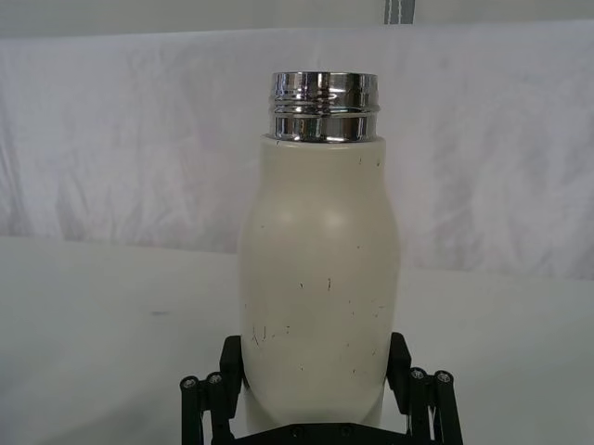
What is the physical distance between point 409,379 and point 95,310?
1.254 feet

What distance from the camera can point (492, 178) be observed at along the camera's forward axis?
0.499m

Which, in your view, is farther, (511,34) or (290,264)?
(511,34)

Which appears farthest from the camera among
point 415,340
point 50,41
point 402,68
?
point 50,41

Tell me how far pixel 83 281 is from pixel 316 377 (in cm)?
44.4

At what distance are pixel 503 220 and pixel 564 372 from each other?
0.820 ft

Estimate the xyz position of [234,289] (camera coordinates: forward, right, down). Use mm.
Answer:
(453, -82, 76)

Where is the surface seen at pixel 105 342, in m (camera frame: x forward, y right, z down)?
(0.356, -0.192, 0.112)

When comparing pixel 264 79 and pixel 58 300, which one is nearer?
pixel 58 300

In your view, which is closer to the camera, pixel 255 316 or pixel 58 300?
pixel 255 316

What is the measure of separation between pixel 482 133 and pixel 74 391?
53.3 cm

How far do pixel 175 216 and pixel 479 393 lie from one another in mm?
500

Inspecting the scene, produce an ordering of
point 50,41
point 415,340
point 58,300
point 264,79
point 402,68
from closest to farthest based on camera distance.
point 415,340 → point 58,300 → point 402,68 → point 264,79 → point 50,41

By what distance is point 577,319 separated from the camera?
0.388 m

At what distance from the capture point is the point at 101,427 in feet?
0.856

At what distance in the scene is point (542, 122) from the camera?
46.7 centimetres

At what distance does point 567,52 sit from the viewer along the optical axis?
17.29 inches

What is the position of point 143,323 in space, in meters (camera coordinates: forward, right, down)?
(0.386, -0.167, 0.101)

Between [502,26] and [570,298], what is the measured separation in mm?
341

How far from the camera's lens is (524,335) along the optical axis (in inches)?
14.33

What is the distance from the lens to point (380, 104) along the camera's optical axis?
19.52 inches

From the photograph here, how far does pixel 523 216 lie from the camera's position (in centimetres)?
50.7

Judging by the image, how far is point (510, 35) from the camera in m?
0.445
